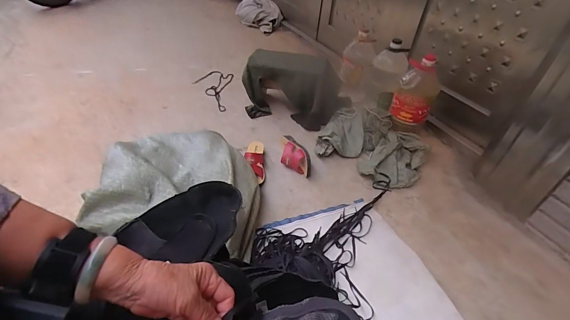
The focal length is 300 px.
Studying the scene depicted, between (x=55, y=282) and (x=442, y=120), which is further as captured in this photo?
(x=442, y=120)

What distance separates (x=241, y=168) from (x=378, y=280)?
511mm

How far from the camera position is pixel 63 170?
1176 millimetres

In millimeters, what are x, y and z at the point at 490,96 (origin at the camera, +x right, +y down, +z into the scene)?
(817, -253, 1183)

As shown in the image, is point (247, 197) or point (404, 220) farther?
point (404, 220)

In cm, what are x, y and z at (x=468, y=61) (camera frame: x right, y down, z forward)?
(74.9, -40.3, 121.7)

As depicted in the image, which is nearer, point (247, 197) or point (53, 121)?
point (247, 197)

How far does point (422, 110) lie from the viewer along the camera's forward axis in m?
1.216

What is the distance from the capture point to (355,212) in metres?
0.991

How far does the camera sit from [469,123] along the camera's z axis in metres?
1.271

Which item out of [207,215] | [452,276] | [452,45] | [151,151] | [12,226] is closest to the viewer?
[12,226]

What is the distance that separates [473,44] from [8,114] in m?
2.100

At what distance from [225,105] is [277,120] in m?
0.280

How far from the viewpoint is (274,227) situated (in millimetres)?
930

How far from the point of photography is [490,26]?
1118mm

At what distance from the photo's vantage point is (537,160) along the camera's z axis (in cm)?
95.9

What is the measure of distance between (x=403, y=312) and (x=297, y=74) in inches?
38.40

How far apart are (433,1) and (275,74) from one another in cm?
77.6

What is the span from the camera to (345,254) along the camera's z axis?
2.816 ft

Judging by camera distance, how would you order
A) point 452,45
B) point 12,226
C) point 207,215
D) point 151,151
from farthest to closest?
point 452,45 > point 151,151 > point 207,215 > point 12,226

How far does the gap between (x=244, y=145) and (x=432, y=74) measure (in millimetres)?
791

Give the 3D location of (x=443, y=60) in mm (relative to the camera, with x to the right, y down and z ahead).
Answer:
(696, -440, 1310)

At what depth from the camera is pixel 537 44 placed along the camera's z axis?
1.000 m
